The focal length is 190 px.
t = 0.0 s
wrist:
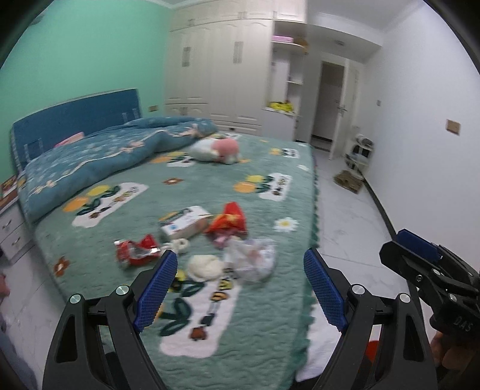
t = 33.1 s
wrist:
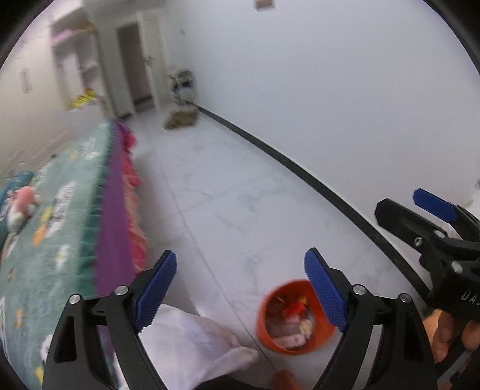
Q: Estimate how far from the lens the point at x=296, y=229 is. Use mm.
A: 931mm
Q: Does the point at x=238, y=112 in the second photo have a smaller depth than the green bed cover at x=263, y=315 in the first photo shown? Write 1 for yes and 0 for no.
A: 0
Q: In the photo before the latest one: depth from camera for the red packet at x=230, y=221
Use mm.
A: 449mm
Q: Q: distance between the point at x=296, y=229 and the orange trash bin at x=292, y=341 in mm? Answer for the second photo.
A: 568mm
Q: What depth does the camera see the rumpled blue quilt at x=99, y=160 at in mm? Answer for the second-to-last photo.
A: 728mm
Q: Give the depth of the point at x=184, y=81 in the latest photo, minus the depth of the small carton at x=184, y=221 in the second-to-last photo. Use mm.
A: 1509mm
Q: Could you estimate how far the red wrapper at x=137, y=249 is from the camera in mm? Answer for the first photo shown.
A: 370mm
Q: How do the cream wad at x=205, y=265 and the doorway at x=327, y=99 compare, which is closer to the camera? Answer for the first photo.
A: the cream wad
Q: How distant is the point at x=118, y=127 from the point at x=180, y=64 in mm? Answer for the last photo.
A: 2004mm
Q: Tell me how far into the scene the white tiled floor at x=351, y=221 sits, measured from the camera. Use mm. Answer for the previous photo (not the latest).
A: 1479mm
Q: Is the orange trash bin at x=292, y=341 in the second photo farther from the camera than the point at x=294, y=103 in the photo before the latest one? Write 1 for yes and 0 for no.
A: 0
